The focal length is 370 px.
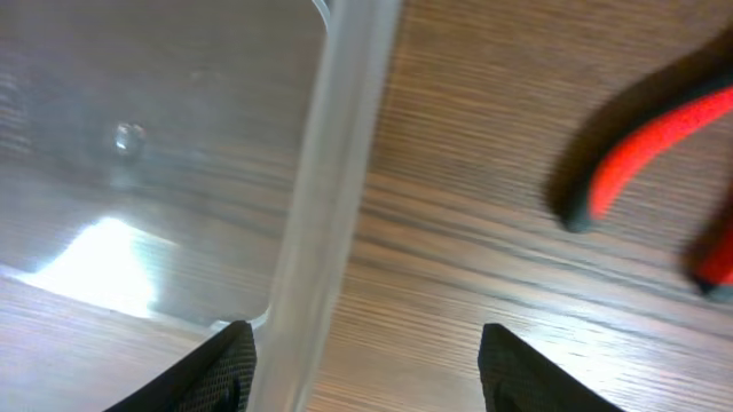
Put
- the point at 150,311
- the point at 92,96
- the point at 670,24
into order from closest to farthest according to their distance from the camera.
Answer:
the point at 670,24 → the point at 92,96 → the point at 150,311

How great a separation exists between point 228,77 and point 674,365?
0.689ft

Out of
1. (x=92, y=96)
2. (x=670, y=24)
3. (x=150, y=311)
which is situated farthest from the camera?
(x=150, y=311)

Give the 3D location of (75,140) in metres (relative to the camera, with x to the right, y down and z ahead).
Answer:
(-0.120, -0.027, 0.153)

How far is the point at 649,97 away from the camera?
0.412ft

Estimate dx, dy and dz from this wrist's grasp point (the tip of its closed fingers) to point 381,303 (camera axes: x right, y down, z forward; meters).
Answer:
(0.008, 0.007, 0.062)

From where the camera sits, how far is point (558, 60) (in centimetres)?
12.6

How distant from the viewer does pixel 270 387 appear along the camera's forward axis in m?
0.176

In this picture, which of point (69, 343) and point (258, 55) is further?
point (69, 343)

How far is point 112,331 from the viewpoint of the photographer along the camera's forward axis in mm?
176

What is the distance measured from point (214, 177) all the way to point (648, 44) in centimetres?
16.3

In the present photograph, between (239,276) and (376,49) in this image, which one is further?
(239,276)

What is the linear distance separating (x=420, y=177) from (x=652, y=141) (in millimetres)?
76

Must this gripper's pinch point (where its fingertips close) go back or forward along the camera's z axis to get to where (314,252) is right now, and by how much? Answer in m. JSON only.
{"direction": "forward", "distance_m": 0.059}

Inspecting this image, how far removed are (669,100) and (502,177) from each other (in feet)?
0.191

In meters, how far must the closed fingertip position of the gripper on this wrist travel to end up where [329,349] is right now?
0.078

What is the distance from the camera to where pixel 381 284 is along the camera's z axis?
15.4cm

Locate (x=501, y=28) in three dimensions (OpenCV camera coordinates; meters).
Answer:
(0.047, -0.060, 0.126)

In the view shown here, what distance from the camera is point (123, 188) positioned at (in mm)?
156

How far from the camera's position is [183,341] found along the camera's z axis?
173 mm

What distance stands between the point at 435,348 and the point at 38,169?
0.188 metres

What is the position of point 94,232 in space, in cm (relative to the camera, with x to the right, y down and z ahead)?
(-11.9, 1.3, 16.3)

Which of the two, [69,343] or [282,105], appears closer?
[282,105]

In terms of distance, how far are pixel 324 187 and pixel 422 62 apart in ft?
0.192

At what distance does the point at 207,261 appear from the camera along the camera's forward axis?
161 millimetres

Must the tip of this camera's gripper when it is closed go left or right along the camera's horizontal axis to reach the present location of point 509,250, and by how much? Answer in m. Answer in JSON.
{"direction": "right", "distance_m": 0.057}

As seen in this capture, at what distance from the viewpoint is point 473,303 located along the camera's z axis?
0.152 metres
